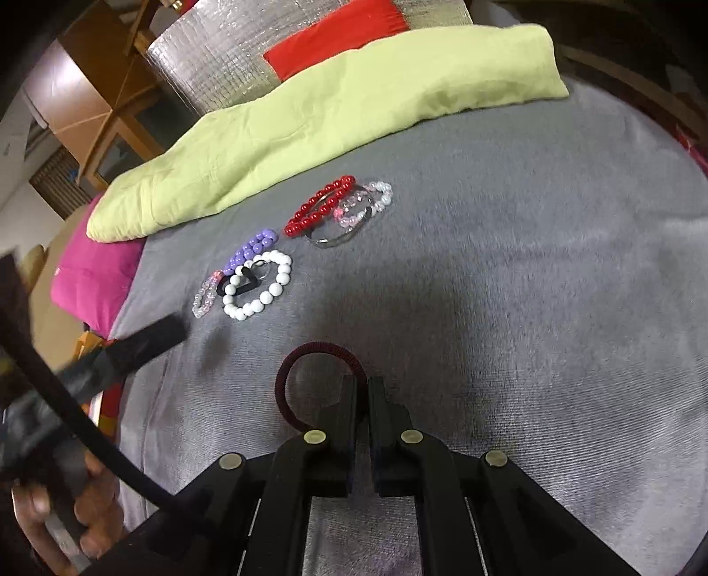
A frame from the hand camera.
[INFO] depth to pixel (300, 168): 29.1 cm.
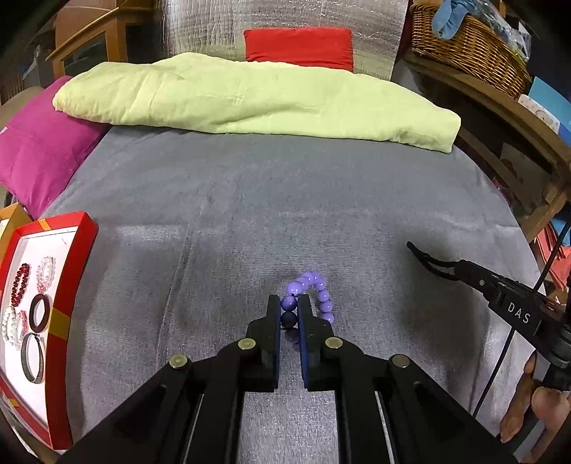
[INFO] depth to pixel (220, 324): 15.2 cm.
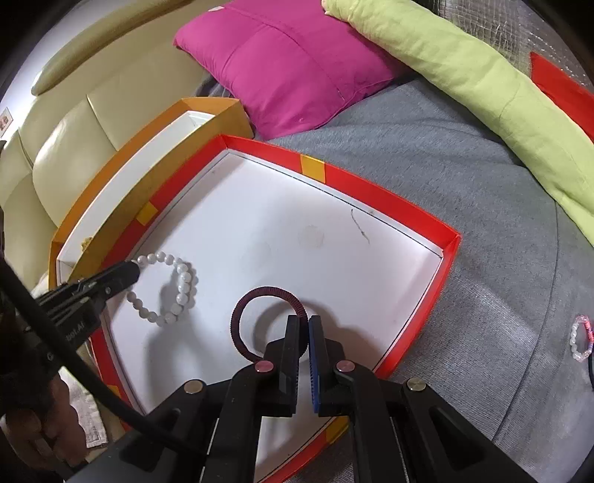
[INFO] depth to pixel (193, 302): 16.3 cm.
